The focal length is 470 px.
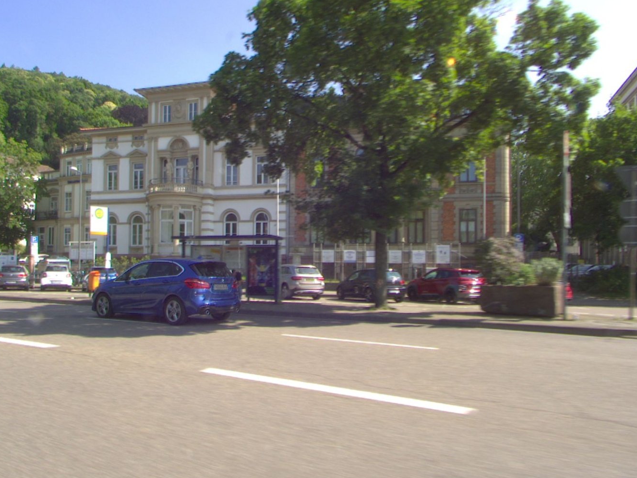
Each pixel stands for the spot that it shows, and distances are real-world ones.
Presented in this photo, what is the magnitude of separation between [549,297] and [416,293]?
36.5 feet

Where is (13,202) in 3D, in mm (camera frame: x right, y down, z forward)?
(-36970, -4374, 54007)

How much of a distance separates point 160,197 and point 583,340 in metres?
30.1

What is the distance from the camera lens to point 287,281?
2202 cm

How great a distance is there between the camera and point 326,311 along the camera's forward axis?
1400cm

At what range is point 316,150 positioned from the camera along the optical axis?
1958cm

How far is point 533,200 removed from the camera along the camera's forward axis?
2880 inches

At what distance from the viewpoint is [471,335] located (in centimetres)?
1014

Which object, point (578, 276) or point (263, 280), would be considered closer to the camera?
point (263, 280)

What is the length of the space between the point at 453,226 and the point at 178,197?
1956cm

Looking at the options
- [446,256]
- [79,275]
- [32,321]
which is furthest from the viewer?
[79,275]

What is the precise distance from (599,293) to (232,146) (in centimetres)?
2308

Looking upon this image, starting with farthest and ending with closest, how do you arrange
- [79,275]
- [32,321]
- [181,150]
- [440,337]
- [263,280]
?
[181,150], [79,275], [263,280], [32,321], [440,337]

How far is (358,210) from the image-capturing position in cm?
1374

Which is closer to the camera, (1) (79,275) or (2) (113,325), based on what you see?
(2) (113,325)

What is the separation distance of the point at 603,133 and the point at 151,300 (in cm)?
2603

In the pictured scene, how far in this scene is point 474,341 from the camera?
9138 millimetres

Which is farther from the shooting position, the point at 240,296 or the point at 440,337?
the point at 240,296

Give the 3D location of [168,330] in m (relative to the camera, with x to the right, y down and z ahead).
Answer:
(-3.17, 1.85, 9.67)

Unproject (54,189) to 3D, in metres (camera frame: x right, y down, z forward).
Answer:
(-35.32, -6.46, 59.99)

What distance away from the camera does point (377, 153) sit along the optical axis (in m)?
15.6

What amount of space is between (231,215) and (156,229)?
7608 millimetres

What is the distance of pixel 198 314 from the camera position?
10396 mm
